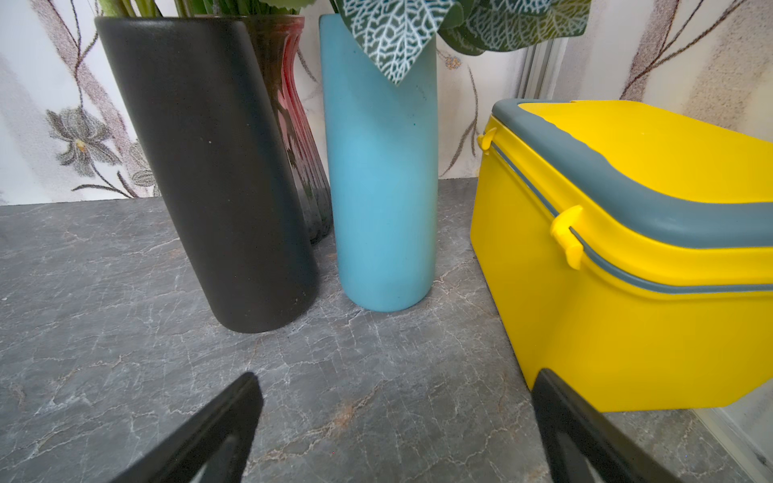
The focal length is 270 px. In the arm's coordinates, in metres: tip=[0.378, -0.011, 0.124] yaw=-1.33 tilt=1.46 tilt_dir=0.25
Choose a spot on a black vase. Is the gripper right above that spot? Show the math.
Black vase: at (218, 176)
Going straight down, the gripper lands: below the picture
Gap right in the picture ≈ -0.113 m
Gap up in the picture ≈ 0.112 m
Picture right, in the arm's axes = (cos(yaw), sin(yaw)) = (cos(-1.33), sin(-1.33)) = (0.238, -0.971)
Picture up, in the arm's axes = (-sin(yaw), cos(yaw)) = (0.971, 0.238)
Move = gap right × picture right + gap up × picture up = -0.113 × (0.238, -0.971) + 0.112 × (0.971, 0.238) = (0.082, 0.136) m
Target = tip + move = (0.378, -0.011) + (0.082, 0.136) = (0.460, 0.125) m
Distance to move = √(0.082² + 0.136²) = 0.159 m
Lined up (within 0.02 m)? 0.159 ≥ 0.02, so no
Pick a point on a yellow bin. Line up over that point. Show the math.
Yellow bin: at (627, 292)
Going straight down, the gripper lands: below the picture
Gap right in the picture ≈ 0.108 m
Gap up in the picture ≈ 0.040 m
Picture right, in the arm's axes = (cos(yaw), sin(yaw)) = (cos(-1.33), sin(-1.33)) = (0.238, -0.971)
Picture up, in the arm's axes = (-sin(yaw), cos(yaw)) = (0.971, 0.238)
Move = gap right × picture right + gap up × picture up = 0.108 × (0.238, -0.971) + 0.040 × (0.971, 0.238) = (0.065, -0.095) m
Target = tip + move = (0.378, -0.011) + (0.065, -0.095) = (0.443, -0.106) m
Distance to move = √(0.065² + (-0.095)²) = 0.115 m
Already lined up (within 0.02 m)? 0.115 ≥ 0.02, so no
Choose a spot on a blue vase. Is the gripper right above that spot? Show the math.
Blue vase: at (381, 188)
Going straight down, the gripper lands: below the picture
Gap right in the picture ≈ -0.009 m
Gap up in the picture ≈ 0.125 m
Picture right, in the arm's axes = (cos(yaw), sin(yaw)) = (cos(-1.33), sin(-1.33)) = (0.238, -0.971)
Picture up, in the arm's axes = (-sin(yaw), cos(yaw)) = (0.971, 0.238)
Move = gap right × picture right + gap up × picture up = -0.009 × (0.238, -0.971) + 0.125 × (0.971, 0.238) = (0.119, 0.038) m
Target = tip + move = (0.378, -0.011) + (0.119, 0.038) = (0.497, 0.027) m
Distance to move = √(0.119² + 0.038²) = 0.125 m
Lined up (within 0.02 m)? 0.125 ≥ 0.02, so no
